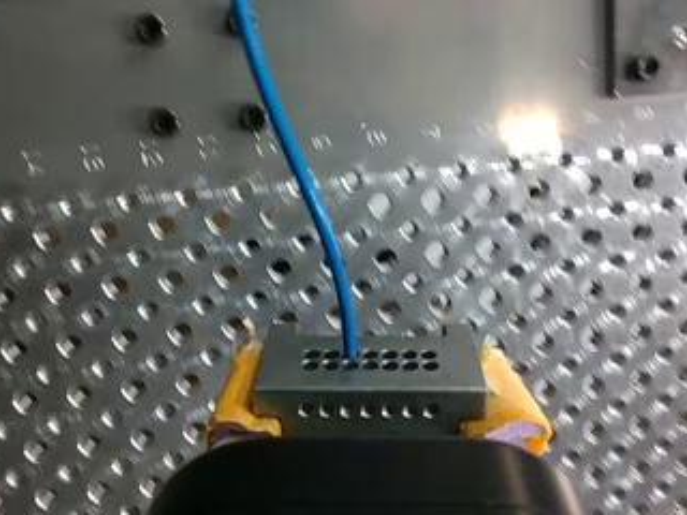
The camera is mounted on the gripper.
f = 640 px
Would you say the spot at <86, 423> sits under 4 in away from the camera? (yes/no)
no

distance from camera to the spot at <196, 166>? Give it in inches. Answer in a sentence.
I'd estimate 9.2 in.

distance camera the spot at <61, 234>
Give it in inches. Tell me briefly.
Estimated at 9.3 in.

